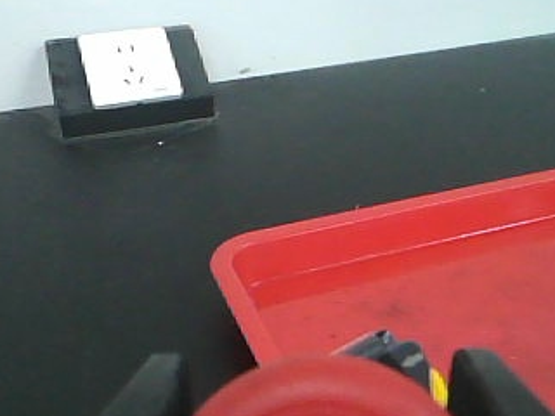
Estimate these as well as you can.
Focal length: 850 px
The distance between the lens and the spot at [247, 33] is 93 centimeters.
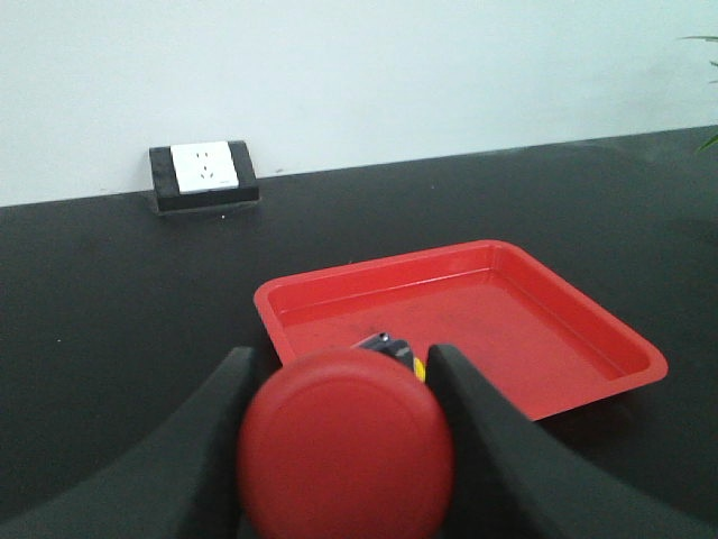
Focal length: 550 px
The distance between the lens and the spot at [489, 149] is 109 centimeters.
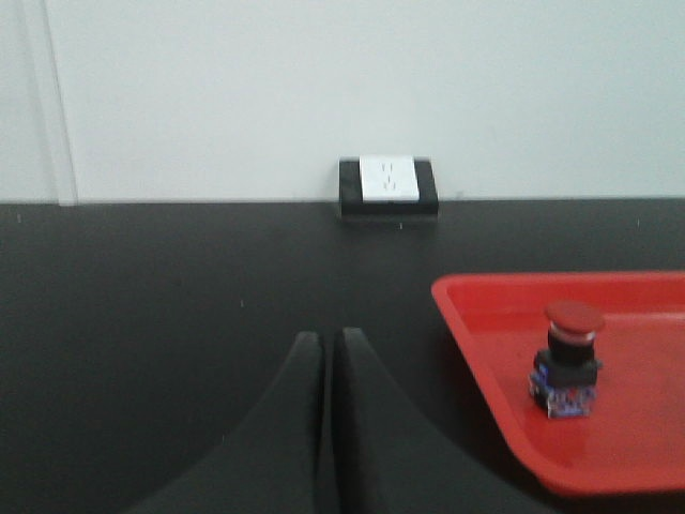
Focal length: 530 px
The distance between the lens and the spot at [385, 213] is 79 centimeters.
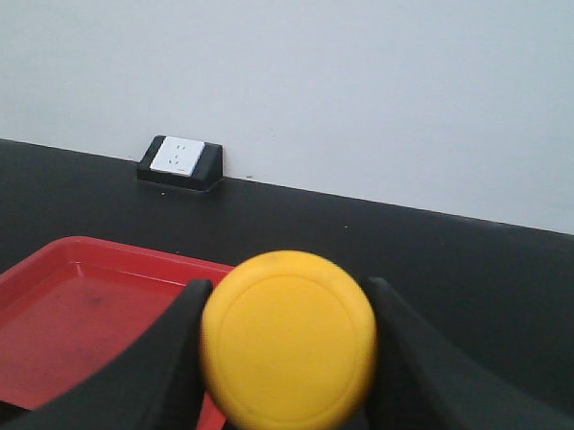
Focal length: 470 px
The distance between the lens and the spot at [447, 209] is 88 centimeters.
